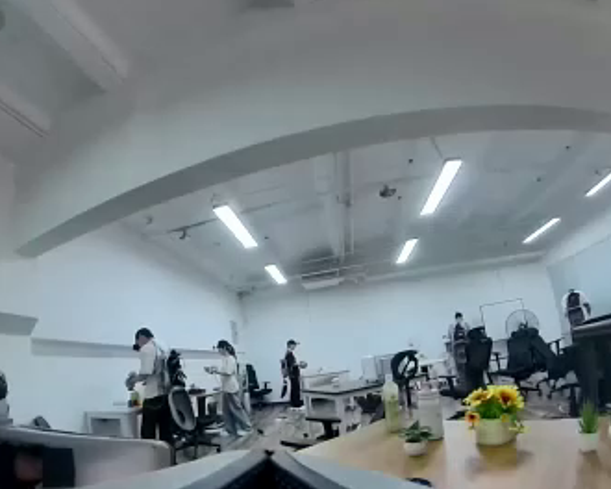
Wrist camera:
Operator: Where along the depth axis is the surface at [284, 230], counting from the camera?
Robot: approx. 5.26m
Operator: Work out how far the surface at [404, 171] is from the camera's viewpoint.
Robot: approx. 4.30m
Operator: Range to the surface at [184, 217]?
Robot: approx. 3.96m
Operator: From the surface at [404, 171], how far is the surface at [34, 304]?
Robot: approx. 4.80m
